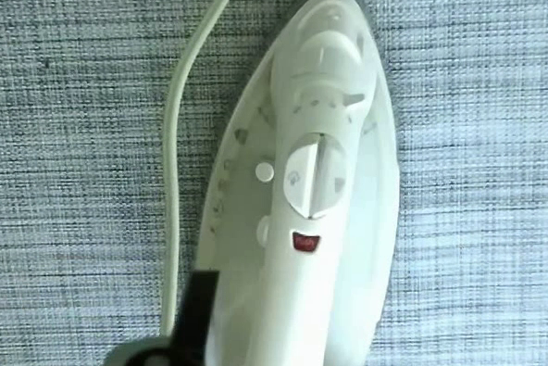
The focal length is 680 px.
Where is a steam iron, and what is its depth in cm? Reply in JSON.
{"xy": [300, 227], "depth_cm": 28.1}
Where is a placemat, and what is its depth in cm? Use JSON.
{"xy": [533, 138], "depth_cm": 39.8}
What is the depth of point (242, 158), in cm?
35.8
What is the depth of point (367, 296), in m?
0.379
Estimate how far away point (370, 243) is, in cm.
36.9
